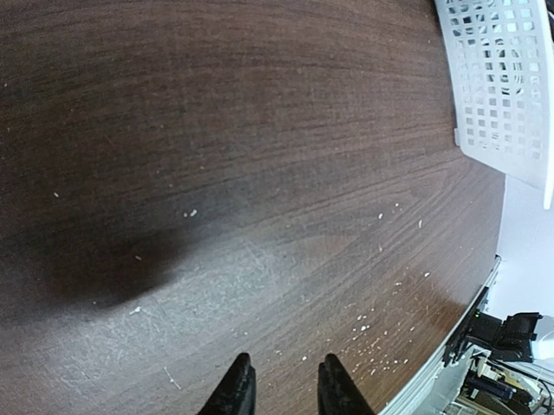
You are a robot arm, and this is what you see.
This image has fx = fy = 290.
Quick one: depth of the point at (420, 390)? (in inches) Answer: 14.9 inches.
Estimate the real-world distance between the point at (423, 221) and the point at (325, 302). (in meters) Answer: 0.126 meters.
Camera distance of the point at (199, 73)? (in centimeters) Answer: 10.3 centimeters.
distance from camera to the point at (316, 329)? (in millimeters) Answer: 178 millimeters.
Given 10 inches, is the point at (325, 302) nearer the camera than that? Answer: Yep.
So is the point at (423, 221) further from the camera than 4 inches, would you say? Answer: Yep.
